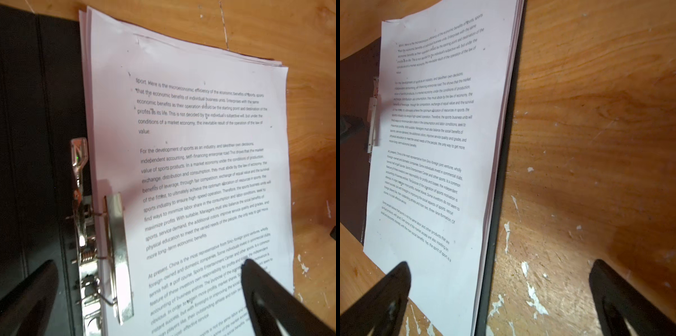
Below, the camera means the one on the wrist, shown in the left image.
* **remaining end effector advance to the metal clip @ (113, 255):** 12 mm
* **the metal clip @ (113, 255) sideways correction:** Left: 19 mm
